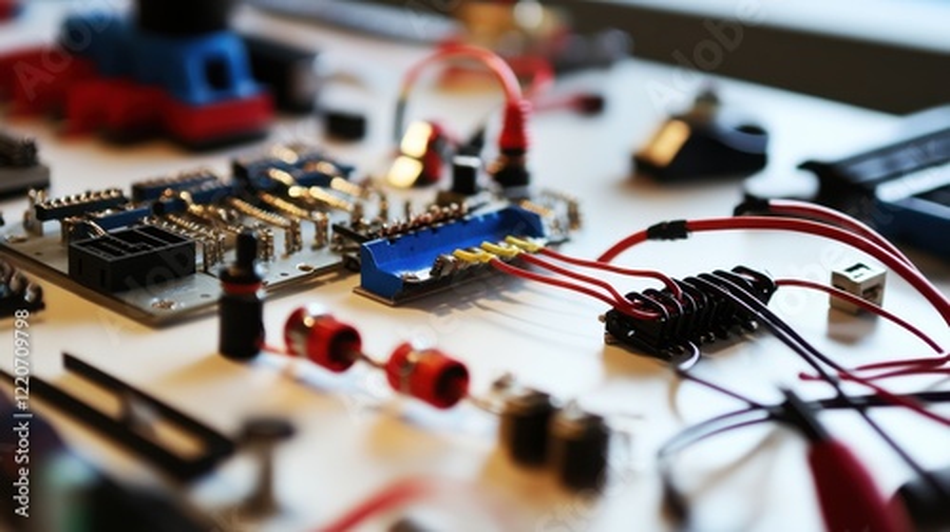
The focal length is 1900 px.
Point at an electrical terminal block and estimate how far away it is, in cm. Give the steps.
Location: (439, 253)
Endpoints: (358, 289), (540, 217)
Size in the image = √((540 - 358)² + (289 - 217)²) = 196 px
Actual size ≈ 4.6 cm
Distance from the camera = focal length × actual size / size in the image = 1900 × 4.6 / 196 = 44.6 cm
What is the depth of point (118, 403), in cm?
38.2
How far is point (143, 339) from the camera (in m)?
0.410
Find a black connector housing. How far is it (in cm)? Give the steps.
Location: (688, 314)
Endpoints: (612, 337), (776, 287)
Size in the image = √((776 - 612)² + (337 - 287)²) = 171 px
Actual size ≈ 3.7 cm
Distance from the camera = focal length × actual size / size in the image = 1900 × 3.7 / 171 = 41.1 cm
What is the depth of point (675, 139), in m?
0.539
